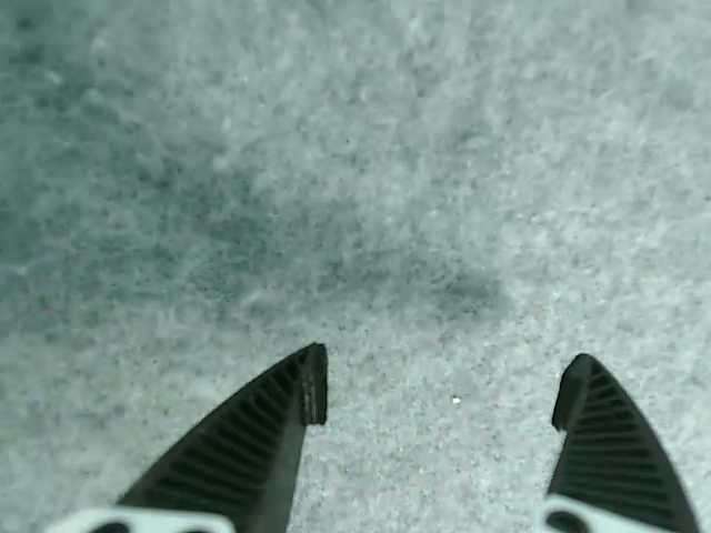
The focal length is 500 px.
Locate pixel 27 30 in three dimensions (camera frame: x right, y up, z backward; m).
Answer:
(-0.077, 0.053, -0.112)

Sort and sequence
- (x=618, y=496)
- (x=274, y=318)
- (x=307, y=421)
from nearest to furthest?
(x=618, y=496), (x=307, y=421), (x=274, y=318)

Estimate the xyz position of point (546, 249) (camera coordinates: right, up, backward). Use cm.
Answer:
(4.7, 0.5, -13.3)

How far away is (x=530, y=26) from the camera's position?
4.66 inches

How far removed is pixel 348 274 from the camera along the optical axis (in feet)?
0.433

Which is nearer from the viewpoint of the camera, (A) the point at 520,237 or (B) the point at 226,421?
(B) the point at 226,421

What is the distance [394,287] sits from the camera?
0.439ft

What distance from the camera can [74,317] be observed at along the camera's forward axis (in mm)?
130

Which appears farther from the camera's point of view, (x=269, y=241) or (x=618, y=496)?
(x=269, y=241)

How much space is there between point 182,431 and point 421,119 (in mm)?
108

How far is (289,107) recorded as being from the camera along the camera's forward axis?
0.395 feet

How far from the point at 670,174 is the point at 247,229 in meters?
0.109

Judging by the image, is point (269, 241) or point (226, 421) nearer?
point (226, 421)

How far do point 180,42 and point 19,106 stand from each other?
0.040 m

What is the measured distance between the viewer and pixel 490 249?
132 mm

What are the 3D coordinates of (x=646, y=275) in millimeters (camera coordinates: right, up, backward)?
(75, -2, -136)

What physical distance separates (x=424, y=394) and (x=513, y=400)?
1.02 inches

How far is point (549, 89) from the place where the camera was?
122 mm

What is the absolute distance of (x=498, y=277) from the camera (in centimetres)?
13.4

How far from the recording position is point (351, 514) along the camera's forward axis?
0.501 ft

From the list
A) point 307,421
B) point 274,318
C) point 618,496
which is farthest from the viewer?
point 274,318

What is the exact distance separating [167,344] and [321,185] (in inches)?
2.34

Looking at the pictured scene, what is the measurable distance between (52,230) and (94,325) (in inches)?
1.04
